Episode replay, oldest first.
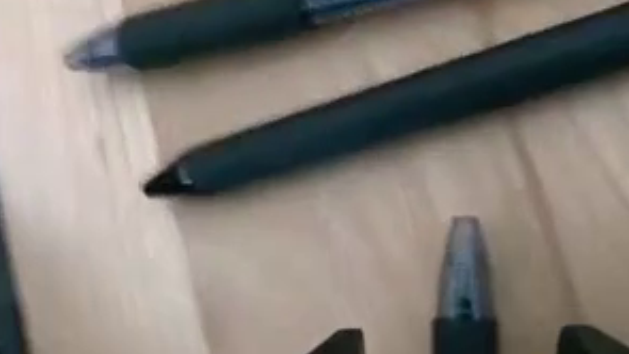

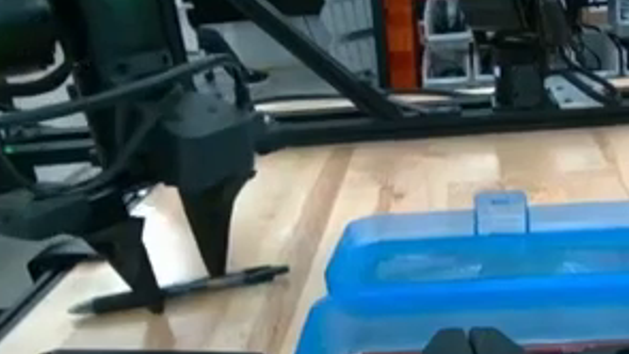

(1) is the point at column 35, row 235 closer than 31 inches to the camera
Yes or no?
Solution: Yes
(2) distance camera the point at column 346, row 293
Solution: About 14.4 inches
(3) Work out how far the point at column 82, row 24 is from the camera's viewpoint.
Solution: About 14.9 inches
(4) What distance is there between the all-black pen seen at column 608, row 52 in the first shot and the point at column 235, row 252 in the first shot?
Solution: About 2.9 inches
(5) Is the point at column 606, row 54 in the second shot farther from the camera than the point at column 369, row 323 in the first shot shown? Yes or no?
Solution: Yes
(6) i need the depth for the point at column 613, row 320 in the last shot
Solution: About 13.1 inches
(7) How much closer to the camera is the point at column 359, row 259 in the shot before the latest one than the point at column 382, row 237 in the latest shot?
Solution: 13.7 inches
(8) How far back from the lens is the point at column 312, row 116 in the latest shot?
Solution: About 29.5 inches
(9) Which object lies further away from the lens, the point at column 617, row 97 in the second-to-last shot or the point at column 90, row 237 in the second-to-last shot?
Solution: The point at column 90, row 237 in the second-to-last shot
